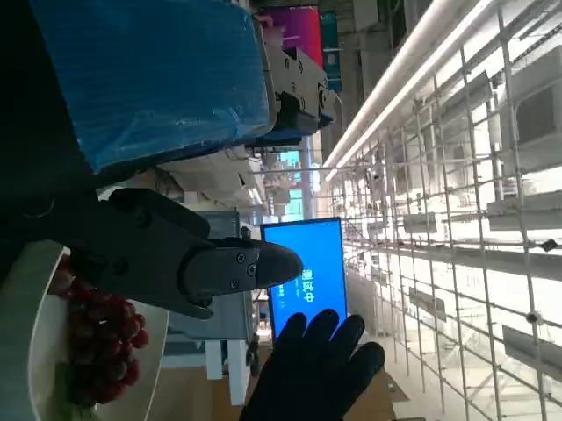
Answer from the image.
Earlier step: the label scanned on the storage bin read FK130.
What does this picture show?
A sideways view from a robot's wrist shows dark gripper parts, a white container of red grapes, a lit blue screen and a white wire grid in an indoor space.

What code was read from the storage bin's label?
FK130

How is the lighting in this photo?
Uneven, overexposed on the right and dark on the left.

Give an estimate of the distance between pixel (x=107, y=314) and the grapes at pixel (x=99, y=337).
22mm

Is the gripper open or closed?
The gripper looks open, with a gap between its dark parts.

